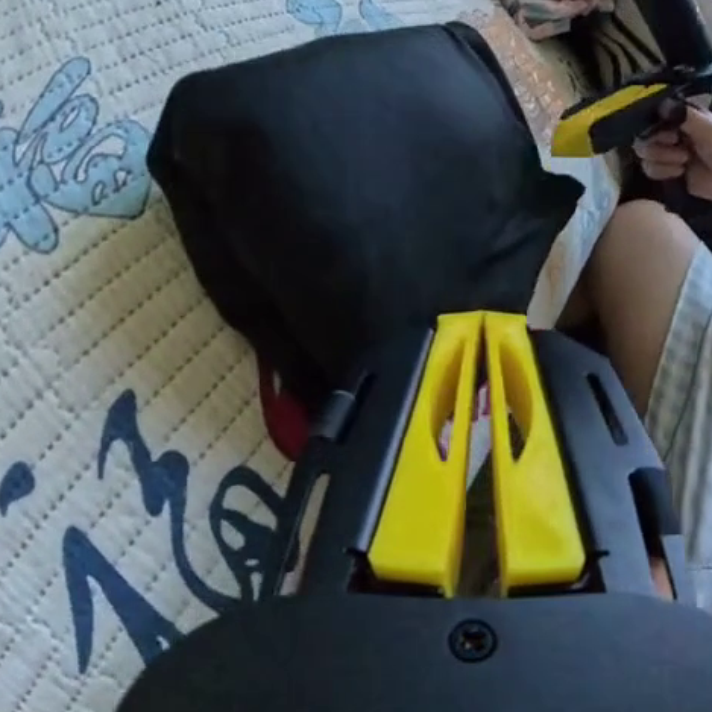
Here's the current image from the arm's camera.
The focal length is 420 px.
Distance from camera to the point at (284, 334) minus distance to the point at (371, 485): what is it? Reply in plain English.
The point at (284, 334) is 8.2 cm farther back.
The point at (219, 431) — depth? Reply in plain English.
Roughly 15.6 cm.
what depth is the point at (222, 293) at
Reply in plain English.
Maybe 15.7 cm.
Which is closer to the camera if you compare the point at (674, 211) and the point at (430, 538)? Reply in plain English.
The point at (430, 538) is the nearer one.
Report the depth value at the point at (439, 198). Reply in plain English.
I'd estimate 16.7 cm.
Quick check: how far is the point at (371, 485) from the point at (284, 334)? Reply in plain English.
roughly 9.3 cm
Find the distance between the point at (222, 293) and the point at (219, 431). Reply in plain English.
It's about 4.9 cm.
